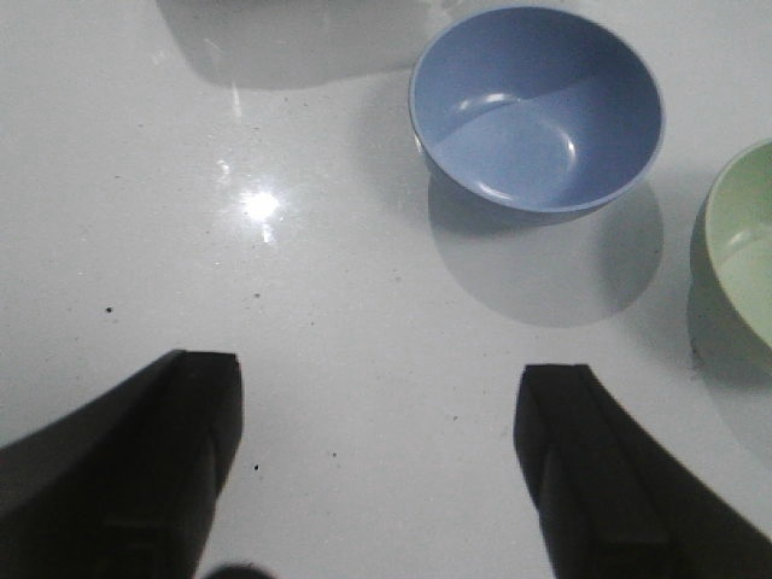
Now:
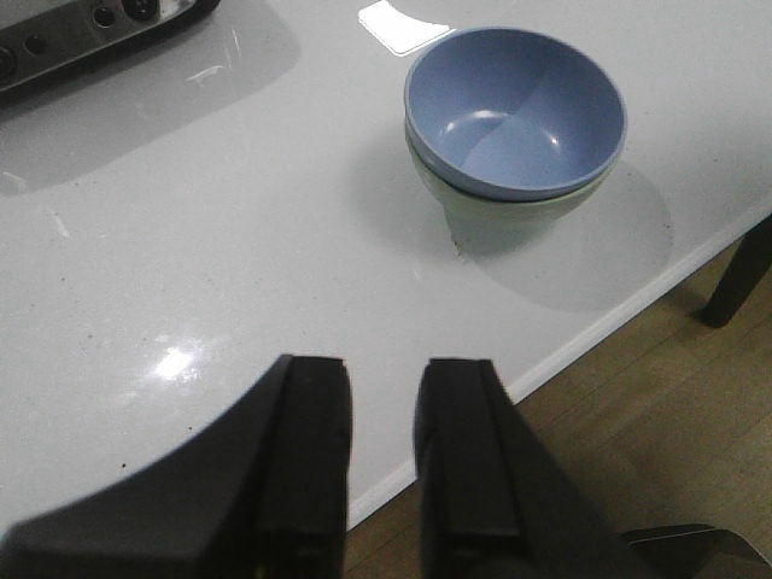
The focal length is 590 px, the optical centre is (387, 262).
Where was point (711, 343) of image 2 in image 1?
out of view
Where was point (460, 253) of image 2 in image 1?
[696, 367]
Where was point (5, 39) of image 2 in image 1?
out of view
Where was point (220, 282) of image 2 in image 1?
[408, 287]
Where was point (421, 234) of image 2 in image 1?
[656, 322]
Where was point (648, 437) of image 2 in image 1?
hidden
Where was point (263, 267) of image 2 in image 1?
[461, 288]
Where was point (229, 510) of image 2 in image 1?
on the gripper
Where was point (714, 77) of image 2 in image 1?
out of view
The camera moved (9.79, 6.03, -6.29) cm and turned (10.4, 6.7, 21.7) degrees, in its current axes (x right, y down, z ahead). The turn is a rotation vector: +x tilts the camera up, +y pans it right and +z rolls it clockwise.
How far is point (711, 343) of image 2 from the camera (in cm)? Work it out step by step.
In image 1: out of view, so can't triangulate
Depth: about 115.6 cm
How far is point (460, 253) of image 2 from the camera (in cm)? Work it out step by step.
In image 1: (696, 367)
Lens distortion: small
Without the rotation = (696, 367) rotated by (-10.4, -6.7, -21.7) degrees = (658, 362)
Parallax in x = 658 - 460 = 198 px
Pixels from centre = 658 - 387 = 271 px
Depth = (focal length * move right - pixels from centre * move ahead) / parallax = (590 * 9.79 - 271 * (-6.29)) / 198 = (5776.1 - (-1704.59)) / 198 = 7480.69 / 198 = 37.8 cm
